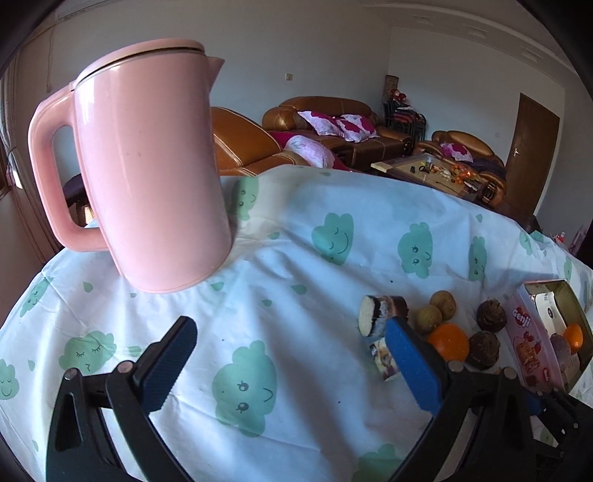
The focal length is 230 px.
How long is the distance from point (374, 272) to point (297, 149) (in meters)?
1.100

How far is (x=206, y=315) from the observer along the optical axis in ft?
0.579

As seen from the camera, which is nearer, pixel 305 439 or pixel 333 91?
pixel 305 439

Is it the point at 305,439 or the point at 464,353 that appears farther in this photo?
the point at 464,353

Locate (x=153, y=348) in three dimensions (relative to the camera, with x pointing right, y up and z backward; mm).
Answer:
(-54, -37, -72)

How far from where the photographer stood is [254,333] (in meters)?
0.161

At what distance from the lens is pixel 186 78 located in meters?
0.114

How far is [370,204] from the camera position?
0.237 m

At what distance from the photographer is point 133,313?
0.169 metres

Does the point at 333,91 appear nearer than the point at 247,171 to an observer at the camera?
No

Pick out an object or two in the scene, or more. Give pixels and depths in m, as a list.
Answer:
- pink kettle [156, 174]: 0.138 m

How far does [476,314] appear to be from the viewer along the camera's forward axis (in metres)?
0.170

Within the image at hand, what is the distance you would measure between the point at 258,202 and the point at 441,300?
8.61 inches

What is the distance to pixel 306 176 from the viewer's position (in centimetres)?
25.5

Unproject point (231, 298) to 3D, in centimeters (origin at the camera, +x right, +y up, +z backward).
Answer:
(-5.1, -3.9, -18.9)

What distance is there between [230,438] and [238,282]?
13.3 centimetres

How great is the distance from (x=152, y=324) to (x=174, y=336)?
11.1 cm

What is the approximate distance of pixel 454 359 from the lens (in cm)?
12.6
